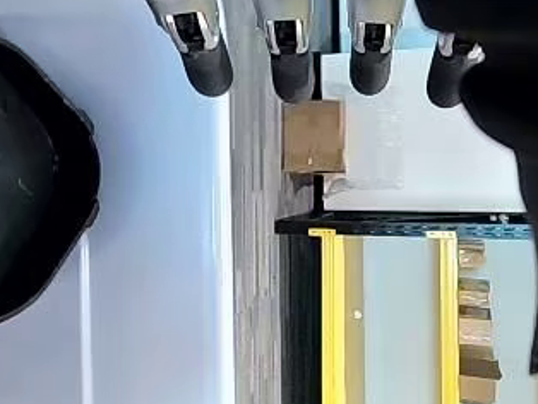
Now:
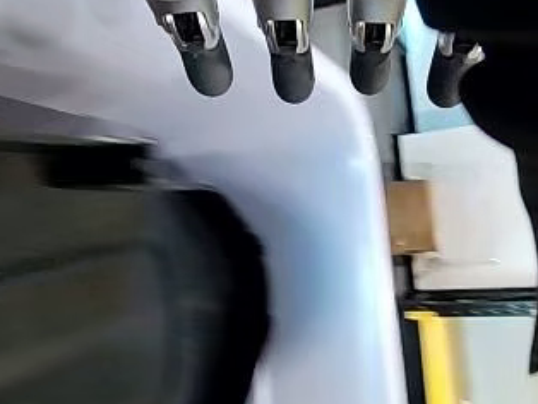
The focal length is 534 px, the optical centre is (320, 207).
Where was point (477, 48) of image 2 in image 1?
on the gripper
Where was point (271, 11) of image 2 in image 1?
on the gripper
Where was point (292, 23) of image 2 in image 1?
on the gripper
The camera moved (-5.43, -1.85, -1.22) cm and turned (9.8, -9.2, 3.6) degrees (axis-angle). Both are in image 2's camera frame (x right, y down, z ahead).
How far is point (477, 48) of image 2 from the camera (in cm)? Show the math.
In image 1: it moves with the camera, so can't triangulate
Depth ≈ 14.0 cm
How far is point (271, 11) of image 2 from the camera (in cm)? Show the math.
In image 1: it moves with the camera, so can't triangulate
Depth ≈ 14.4 cm
